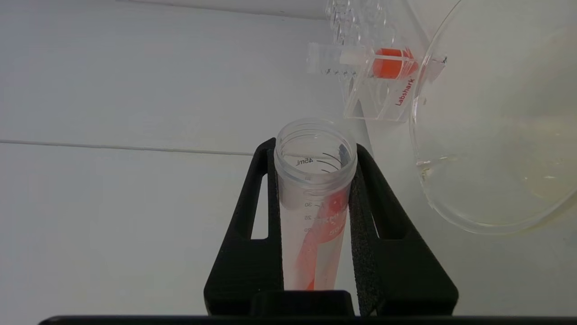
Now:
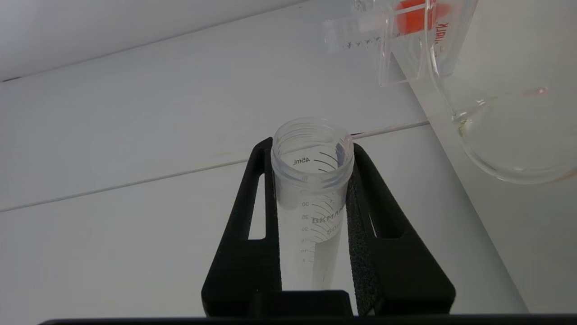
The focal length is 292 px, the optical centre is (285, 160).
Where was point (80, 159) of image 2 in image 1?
out of view
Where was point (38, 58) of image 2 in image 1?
out of view
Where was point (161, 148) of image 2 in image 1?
[102, 115]
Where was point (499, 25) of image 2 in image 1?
[454, 95]
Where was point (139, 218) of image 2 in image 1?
[54, 185]
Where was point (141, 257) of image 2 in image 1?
[45, 230]
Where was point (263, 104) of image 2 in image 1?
[225, 100]
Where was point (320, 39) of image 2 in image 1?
[295, 56]
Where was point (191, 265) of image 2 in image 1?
[106, 249]
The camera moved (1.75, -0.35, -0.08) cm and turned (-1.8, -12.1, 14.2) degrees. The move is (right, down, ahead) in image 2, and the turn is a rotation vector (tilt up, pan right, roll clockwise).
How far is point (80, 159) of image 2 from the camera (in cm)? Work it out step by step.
Same point in image 1: out of view, so can't triangulate
Depth ~ 52.2 cm
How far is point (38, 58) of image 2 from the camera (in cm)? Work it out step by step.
Same point in image 1: out of view, so can't triangulate
Depth ~ 69.3 cm
